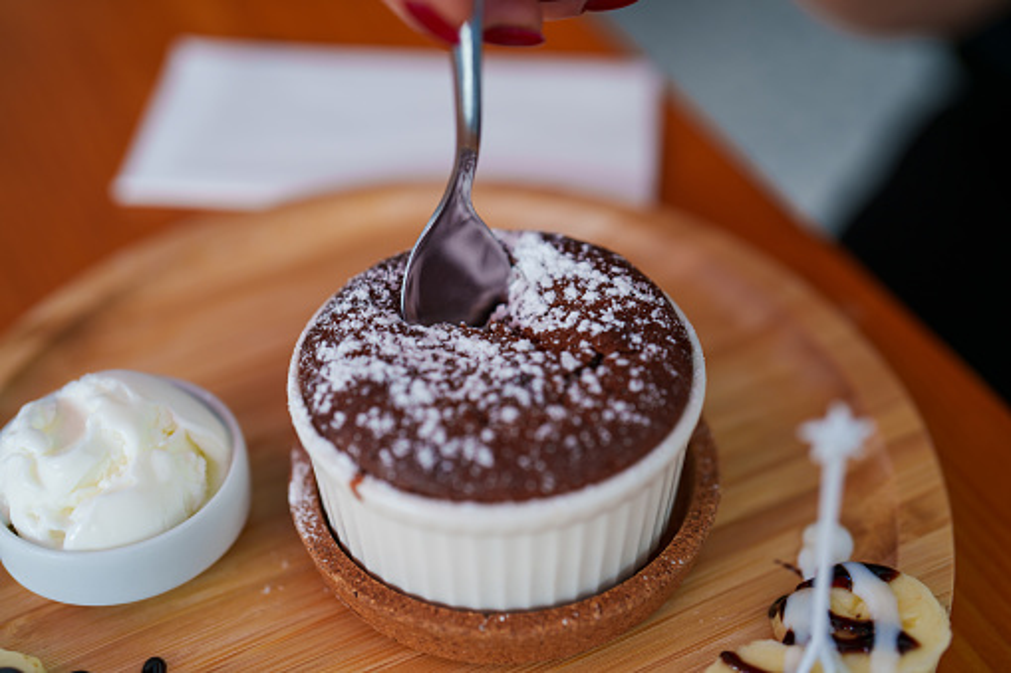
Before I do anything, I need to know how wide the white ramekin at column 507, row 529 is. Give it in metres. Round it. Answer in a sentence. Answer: The width across the white ramekin at column 507, row 529 works out to 0.08 m.
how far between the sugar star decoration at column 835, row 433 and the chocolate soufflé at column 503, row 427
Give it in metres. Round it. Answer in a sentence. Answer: The 3D distance between the sugar star decoration at column 835, row 433 and the chocolate soufflé at column 503, row 427 comes to 0.07 m.
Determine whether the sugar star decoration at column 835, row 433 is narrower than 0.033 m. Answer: Yes.
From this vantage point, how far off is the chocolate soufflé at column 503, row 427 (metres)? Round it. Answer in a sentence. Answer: Along the camera's viewing axis, the chocolate soufflé at column 503, row 427 is 0.31 m out.
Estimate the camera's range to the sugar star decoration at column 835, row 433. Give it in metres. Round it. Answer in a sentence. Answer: The distance from the camera to the sugar star decoration at column 835, row 433 comes out to 0.28 m.
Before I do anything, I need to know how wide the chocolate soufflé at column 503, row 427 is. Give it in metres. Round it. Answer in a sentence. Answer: The breadth of the chocolate soufflé at column 503, row 427 is about 0.09 m.
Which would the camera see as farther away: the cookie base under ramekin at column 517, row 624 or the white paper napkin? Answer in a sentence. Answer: Between the cookie base under ramekin at column 517, row 624 and the white paper napkin, the more distant from the lens is the white paper napkin.
